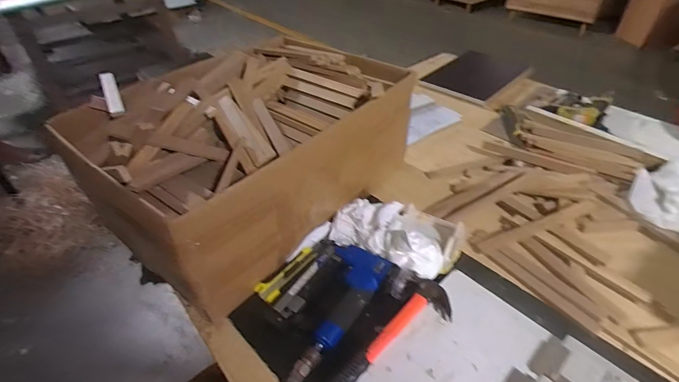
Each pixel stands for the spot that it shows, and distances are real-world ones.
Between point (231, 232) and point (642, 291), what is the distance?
2.093ft

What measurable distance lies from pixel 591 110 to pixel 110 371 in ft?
5.659

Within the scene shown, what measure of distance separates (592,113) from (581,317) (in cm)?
55.1

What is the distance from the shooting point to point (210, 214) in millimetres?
445

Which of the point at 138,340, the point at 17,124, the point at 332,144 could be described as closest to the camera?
the point at 332,144

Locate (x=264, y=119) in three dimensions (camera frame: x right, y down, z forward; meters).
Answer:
(-0.135, -0.127, 0.663)

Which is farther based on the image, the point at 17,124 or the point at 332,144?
the point at 17,124

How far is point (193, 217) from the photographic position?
1.402ft

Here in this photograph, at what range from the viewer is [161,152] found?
577mm

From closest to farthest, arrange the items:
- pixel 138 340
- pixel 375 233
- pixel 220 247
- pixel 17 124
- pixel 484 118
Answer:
pixel 220 247
pixel 375 233
pixel 484 118
pixel 138 340
pixel 17 124

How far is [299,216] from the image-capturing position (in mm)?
591

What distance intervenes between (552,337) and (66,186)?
6.400ft

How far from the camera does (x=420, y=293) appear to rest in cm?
57.4

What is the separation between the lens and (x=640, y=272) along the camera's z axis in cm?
62.9

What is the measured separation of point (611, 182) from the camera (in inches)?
30.48

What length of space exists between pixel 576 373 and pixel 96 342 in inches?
60.05

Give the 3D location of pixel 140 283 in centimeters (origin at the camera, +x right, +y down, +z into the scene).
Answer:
(-79.1, 36.9, 147.4)

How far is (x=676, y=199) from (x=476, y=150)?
14.96 inches

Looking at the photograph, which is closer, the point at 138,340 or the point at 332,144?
the point at 332,144

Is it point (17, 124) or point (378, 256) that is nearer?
point (378, 256)

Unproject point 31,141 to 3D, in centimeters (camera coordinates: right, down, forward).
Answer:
(-143.6, -23.4, 173.4)

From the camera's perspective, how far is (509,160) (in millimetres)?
848

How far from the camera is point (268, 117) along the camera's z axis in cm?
66.4
